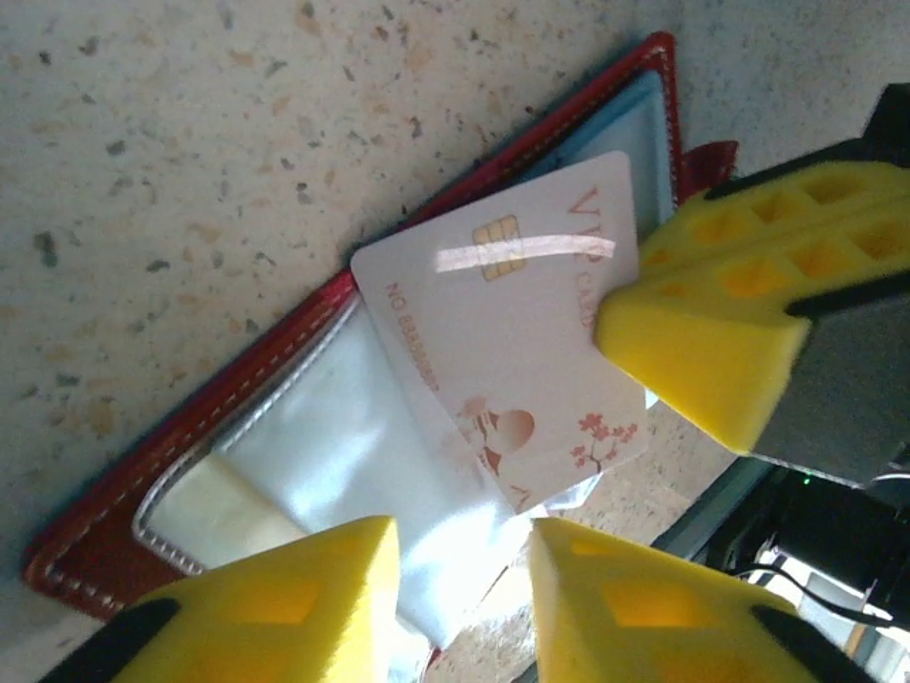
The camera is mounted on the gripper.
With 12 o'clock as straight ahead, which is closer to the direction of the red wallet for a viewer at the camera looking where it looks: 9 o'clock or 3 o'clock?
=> 9 o'clock
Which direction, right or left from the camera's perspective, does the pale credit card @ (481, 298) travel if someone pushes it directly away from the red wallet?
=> right
